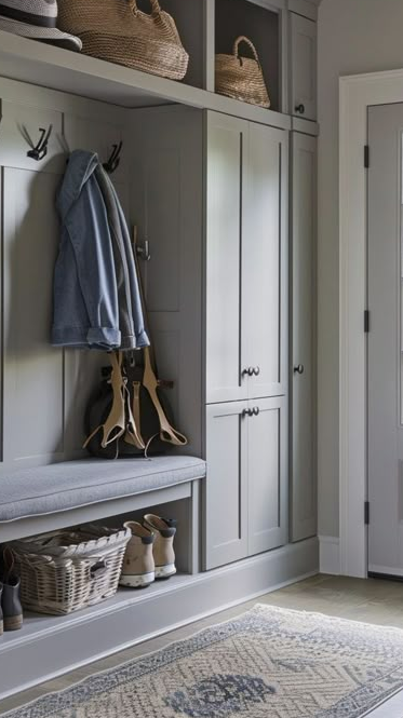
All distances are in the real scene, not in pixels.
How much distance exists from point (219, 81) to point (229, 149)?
30 cm

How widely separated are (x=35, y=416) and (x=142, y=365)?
60 centimetres

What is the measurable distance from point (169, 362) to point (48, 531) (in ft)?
3.42

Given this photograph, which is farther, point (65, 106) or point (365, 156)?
point (365, 156)

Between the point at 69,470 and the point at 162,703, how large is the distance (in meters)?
0.95

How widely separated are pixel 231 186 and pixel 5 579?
6.16 feet

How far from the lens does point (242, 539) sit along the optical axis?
176 inches

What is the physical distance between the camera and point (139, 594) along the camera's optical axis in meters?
3.90

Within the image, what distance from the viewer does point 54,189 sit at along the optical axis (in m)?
4.00

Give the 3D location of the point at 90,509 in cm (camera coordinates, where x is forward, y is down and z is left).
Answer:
(365, 52, 39)

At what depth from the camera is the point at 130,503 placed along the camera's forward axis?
152 inches

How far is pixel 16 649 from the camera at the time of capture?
3315 mm

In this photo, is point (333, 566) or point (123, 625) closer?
point (123, 625)

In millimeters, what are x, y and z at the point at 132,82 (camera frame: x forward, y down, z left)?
(3799, -1014, 253)

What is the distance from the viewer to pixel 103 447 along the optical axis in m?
4.08

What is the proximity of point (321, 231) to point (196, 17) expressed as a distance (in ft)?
4.04

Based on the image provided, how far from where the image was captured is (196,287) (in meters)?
4.24

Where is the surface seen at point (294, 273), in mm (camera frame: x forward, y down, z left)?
(4807, -395, -430)

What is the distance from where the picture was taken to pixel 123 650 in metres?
3.74

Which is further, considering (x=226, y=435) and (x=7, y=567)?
(x=226, y=435)

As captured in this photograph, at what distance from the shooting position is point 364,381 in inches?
190
